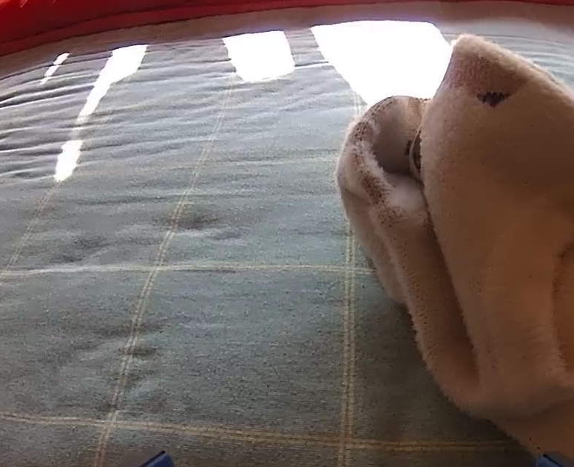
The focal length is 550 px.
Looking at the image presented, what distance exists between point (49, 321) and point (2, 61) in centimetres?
79.7

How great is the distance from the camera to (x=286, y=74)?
2.359 feet

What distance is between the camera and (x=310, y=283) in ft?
1.362

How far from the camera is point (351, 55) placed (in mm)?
744

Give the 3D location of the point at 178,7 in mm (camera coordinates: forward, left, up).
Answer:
(950, 206, 422)

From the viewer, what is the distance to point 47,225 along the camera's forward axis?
1.692 feet

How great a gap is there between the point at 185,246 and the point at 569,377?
1.078 feet

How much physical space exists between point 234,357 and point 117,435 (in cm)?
9.7

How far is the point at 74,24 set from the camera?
97.7cm

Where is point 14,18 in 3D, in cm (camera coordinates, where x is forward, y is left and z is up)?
(96.9, 55.8, 45.3)

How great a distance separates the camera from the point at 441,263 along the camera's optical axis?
12.14 inches

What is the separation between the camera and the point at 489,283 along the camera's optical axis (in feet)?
0.902

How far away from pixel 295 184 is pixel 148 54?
1.540 feet

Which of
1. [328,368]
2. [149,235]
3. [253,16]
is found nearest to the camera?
[328,368]

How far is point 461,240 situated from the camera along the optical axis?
0.291 metres

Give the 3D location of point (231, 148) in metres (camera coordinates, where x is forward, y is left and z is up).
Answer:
(0.578, 0.060, 0.090)

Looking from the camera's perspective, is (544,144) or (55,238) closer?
(544,144)

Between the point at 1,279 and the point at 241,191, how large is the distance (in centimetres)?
24.1

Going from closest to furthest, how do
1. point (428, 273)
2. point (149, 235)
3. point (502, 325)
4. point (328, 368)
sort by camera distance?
point (502, 325), point (428, 273), point (328, 368), point (149, 235)

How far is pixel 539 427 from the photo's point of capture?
266mm

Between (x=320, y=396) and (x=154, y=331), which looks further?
(x=154, y=331)

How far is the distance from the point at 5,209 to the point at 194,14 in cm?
55.6
